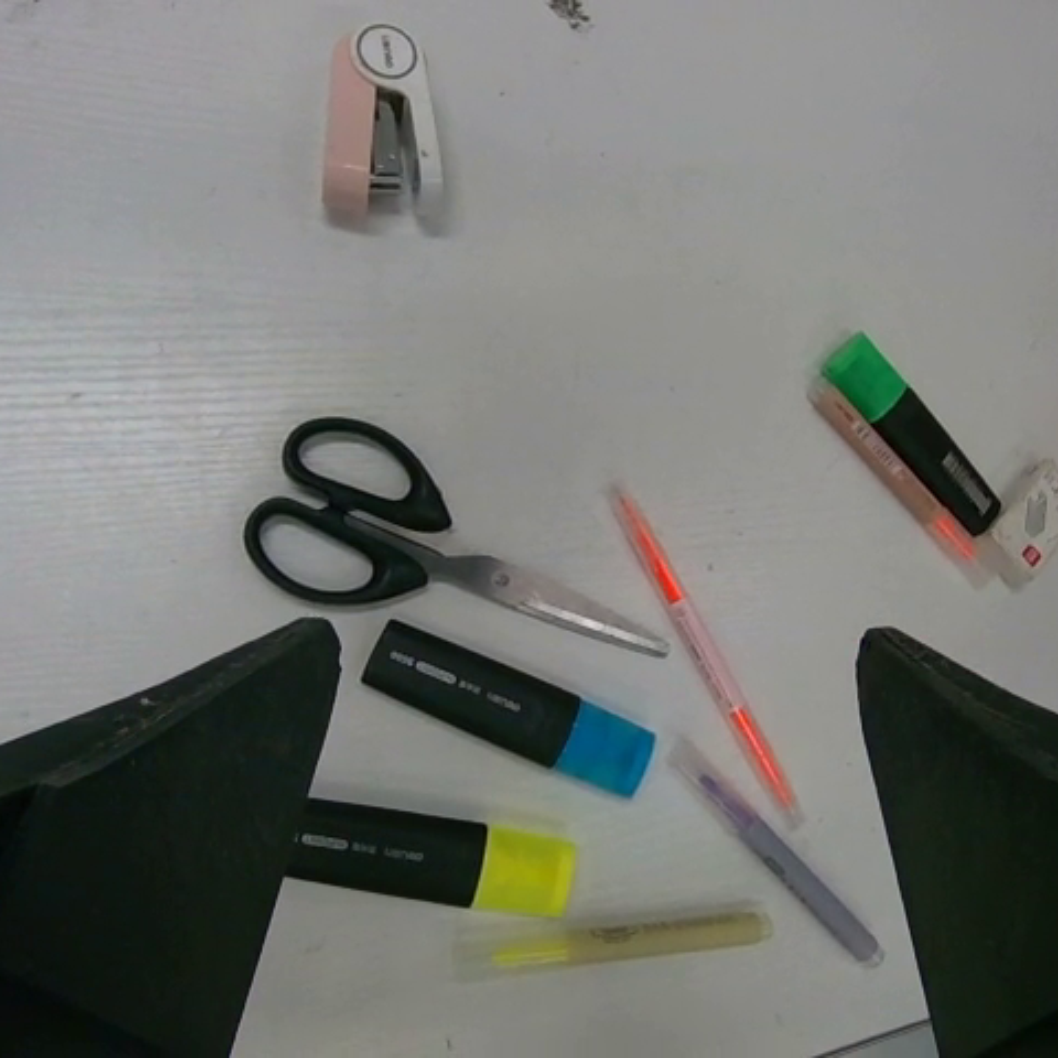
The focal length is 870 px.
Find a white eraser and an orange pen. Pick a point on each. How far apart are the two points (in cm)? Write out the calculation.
White eraser: at (1045, 505), depth ≈ 39.3 cm
Orange pen: at (684, 616), depth ≈ 33.3 cm
Offset in the image plane ≈ 17.6 cm
Depth offset = 39.3 - 33.3 = 6.0 cm
Straight-line distance = sqrt(offset in the image plane^2 + depth offset^2) = sqrt(17.6^2 + 6.0^2) = 18.6 cm
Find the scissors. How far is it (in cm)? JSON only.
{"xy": [404, 563], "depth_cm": 29.8}
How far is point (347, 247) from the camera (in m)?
0.314
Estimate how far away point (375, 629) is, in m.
0.298
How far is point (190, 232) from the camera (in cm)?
29.6
